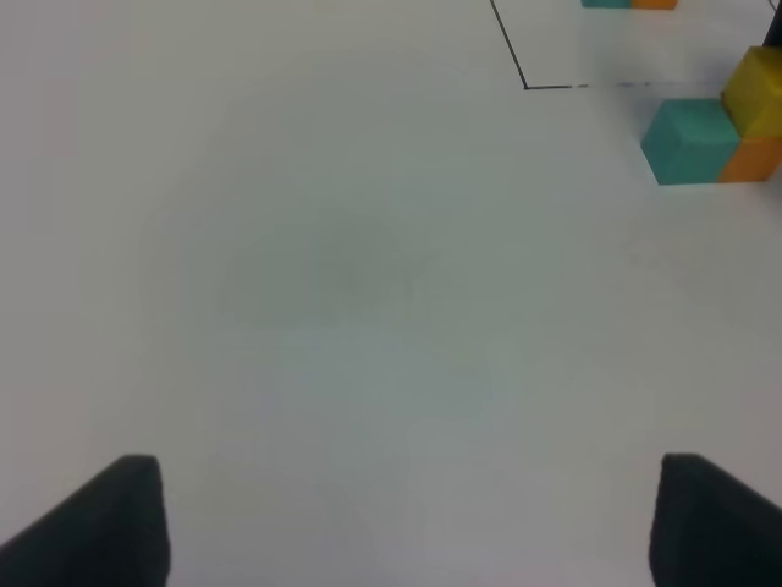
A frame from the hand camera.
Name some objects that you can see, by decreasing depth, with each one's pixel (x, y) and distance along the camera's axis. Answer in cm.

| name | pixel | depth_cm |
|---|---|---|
| orange cube | [755, 159] | 48.9 |
| teal cube | [688, 141] | 46.8 |
| yellow cube | [753, 94] | 46.0 |

